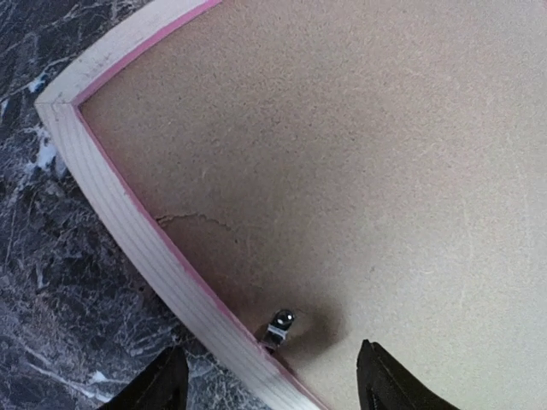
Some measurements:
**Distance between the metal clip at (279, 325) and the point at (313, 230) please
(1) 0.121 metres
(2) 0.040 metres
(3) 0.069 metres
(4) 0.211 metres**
(2) 0.040 metres

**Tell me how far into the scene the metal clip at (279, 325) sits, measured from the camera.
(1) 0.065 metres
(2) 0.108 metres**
(2) 0.108 metres

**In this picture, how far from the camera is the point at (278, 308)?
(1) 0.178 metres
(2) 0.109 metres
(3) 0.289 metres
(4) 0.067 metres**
(2) 0.109 metres

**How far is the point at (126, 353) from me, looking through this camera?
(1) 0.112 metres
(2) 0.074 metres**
(1) 0.112 metres

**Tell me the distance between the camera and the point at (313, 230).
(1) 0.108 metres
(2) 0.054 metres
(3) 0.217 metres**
(1) 0.108 metres

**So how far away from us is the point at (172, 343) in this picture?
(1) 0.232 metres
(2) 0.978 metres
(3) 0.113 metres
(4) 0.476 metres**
(3) 0.113 metres

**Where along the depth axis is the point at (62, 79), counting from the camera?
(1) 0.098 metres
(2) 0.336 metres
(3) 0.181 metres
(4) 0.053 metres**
(1) 0.098 metres

